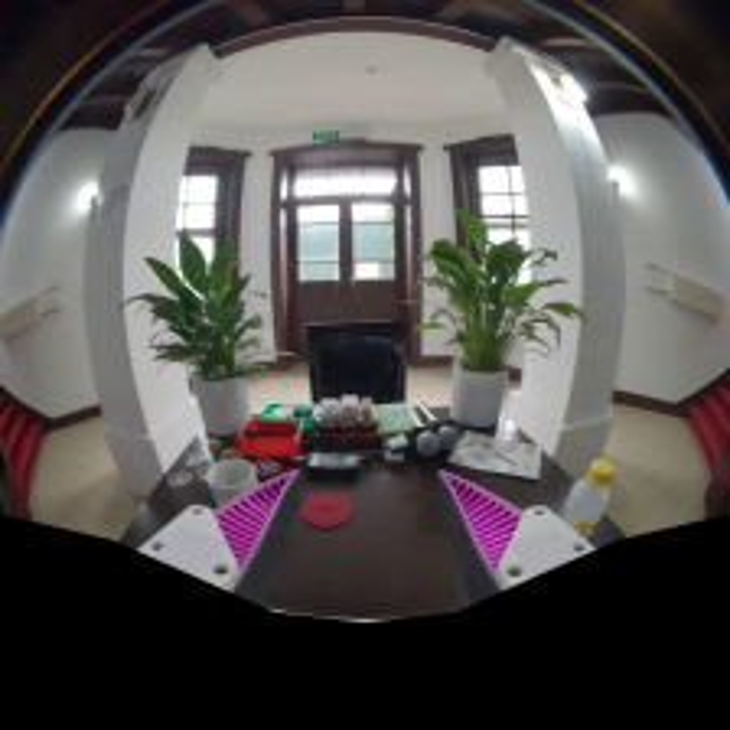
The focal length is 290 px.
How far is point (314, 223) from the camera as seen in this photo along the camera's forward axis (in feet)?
13.103

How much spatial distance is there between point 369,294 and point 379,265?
0.494 meters

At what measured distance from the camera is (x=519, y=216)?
307.2 cm

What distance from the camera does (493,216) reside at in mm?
3433

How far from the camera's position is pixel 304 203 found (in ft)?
12.562

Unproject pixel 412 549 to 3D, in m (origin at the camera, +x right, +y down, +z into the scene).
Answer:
(0.073, 0.289, 0.373)

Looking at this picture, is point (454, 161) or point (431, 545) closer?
point (431, 545)

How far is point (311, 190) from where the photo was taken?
12.416 ft

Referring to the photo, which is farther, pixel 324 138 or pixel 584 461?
pixel 324 138

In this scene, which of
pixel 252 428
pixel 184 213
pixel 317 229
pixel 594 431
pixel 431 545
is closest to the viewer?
pixel 431 545

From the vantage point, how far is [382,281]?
14.374 feet

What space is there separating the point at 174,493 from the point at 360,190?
4.526 meters

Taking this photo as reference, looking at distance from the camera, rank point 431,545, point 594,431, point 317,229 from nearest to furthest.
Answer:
1. point 431,545
2. point 594,431
3. point 317,229

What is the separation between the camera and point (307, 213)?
3.927 metres

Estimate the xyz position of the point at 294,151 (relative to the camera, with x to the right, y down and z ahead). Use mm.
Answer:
(-1025, -3080, 3173)

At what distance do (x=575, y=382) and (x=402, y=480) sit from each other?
1.156 meters

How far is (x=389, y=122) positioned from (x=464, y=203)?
182.8 centimetres

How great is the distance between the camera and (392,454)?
63.0cm

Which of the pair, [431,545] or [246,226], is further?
[246,226]

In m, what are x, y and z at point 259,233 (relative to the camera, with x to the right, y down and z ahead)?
(-1.550, -1.907, 3.635)

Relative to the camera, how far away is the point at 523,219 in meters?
3.059

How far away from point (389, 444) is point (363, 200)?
167.12 inches

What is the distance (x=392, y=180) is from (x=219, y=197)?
2669mm
